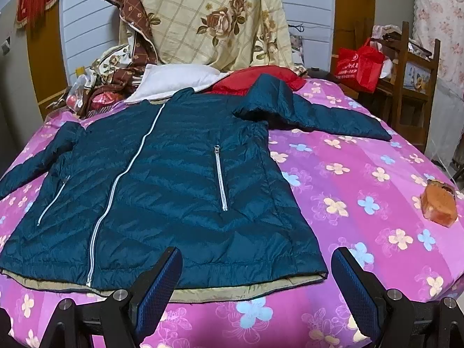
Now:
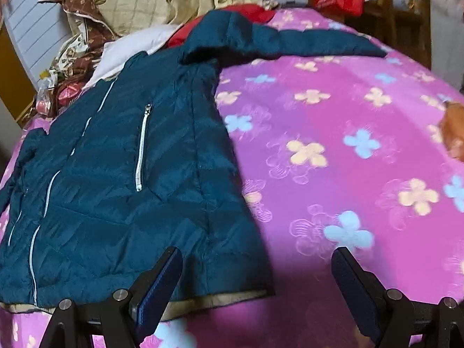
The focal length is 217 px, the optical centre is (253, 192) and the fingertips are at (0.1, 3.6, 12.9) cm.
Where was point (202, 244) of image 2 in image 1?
[289, 248]
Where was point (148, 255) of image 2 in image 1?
[247, 253]
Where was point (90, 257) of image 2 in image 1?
[190, 250]
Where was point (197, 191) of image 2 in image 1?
[277, 218]
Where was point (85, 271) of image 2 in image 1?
[184, 260]
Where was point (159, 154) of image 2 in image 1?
[240, 188]
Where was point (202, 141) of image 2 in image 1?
[274, 187]
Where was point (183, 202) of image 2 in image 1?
[267, 223]
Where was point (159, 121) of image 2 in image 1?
[232, 163]
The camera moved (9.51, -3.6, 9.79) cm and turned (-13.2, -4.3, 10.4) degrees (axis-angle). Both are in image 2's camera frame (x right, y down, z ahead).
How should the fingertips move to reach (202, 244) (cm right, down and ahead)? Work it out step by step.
Same point in image 1: (289, 248)
Lens distortion: small
With the camera's turn undone = (289, 248) rotated by (13.2, 4.3, -10.4) degrees = (310, 189)
Parallax in x = 310 - 202 = 108 px
Pixels from centre = 310 - 253 = 57 px
Depth = (focal length * move right - pixels from centre * move ahead) / parallax = (217 * 9.51 - 57 * 9.79) / 108 = (2063.67 - 558.03) / 108 = 1505.64 / 108 = 13.9 cm
Right of the camera: about -3.4 cm
Down from the camera: about 3.5 cm
From the fingertips = (right, down, depth) - fingertips = (-3.4, 3.5, 13.9) - (0.1, 3.6, 12.9) = (-3.5, -0.1, 1.0) cm
Between the fingers? maybe
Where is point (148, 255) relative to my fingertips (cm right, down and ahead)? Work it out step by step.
Same point in image 1: (247, 253)
Lens distortion: too large to triangulate
Estimated depth: about 13.9 cm
Right of the camera: about -7.5 cm
Down from the camera: about 4.6 cm
From the fingertips = (right, down, depth) - fingertips = (-7.5, 4.6, 13.9) - (0.1, 3.6, 12.9) = (-7.6, 1.0, 1.0) cm
Between the fingers? no
